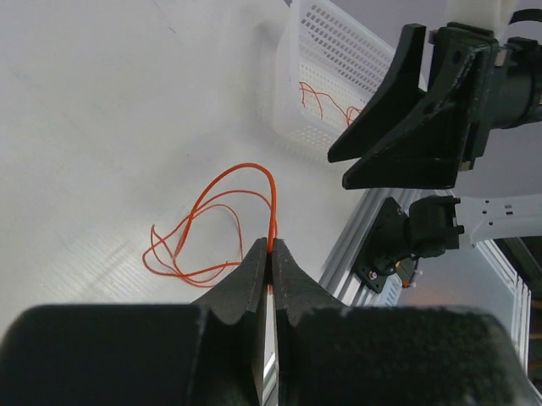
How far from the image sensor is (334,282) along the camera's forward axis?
51.8cm

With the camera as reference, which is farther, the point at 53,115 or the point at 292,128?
the point at 292,128

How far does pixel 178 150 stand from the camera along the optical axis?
17.23 inches

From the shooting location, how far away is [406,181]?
0.788 feet

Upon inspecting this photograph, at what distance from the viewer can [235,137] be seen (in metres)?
0.494

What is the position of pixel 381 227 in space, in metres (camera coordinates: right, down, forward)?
(0.221, 0.030, 0.602)

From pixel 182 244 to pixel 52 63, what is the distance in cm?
25.5

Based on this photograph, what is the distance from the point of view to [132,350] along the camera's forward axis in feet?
0.104

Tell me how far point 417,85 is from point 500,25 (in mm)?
60

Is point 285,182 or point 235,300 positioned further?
point 285,182

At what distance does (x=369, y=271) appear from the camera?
55.9 centimetres

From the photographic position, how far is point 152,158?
415 millimetres

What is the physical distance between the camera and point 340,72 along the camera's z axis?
26.07 inches

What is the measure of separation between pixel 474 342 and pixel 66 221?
385 mm

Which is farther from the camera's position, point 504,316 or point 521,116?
point 504,316

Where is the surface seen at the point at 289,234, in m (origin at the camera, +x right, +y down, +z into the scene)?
(0.042, 0.035, 0.496)

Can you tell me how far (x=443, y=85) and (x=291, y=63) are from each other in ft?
1.012
